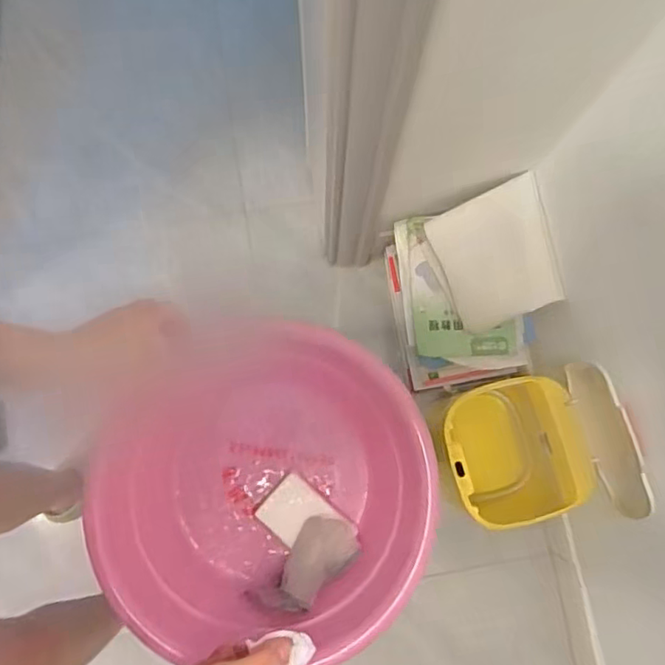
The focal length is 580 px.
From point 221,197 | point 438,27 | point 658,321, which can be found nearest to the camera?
point 438,27

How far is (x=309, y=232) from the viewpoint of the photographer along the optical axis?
1236 millimetres

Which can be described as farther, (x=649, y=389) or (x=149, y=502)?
(x=649, y=389)

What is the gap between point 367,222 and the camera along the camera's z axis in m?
1.160

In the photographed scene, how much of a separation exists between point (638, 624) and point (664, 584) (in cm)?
8.7

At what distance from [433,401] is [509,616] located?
0.455m

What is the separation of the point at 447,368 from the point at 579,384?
25.7 cm

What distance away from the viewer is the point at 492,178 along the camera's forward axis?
96.9 centimetres

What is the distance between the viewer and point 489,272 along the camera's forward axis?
98.3 centimetres

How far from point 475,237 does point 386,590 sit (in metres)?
0.612

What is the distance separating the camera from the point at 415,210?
1.078 m

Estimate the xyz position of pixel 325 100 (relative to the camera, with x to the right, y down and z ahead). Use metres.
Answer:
(-0.013, -0.419, 1.035)

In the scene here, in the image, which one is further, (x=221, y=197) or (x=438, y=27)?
(x=221, y=197)

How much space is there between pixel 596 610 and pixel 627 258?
669 mm

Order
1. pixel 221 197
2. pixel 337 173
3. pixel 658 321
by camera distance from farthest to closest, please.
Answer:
pixel 221 197
pixel 337 173
pixel 658 321

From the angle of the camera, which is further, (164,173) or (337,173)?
(164,173)

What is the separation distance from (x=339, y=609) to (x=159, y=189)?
981 mm

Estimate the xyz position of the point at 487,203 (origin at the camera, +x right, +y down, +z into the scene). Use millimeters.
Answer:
(262, -219, 970)

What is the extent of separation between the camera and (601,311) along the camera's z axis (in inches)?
40.61

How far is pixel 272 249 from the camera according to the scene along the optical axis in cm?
123.6

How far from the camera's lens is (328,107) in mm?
1044

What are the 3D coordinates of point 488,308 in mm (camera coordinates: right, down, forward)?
(271, -41, 995)

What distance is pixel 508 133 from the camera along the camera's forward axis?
89.4 centimetres
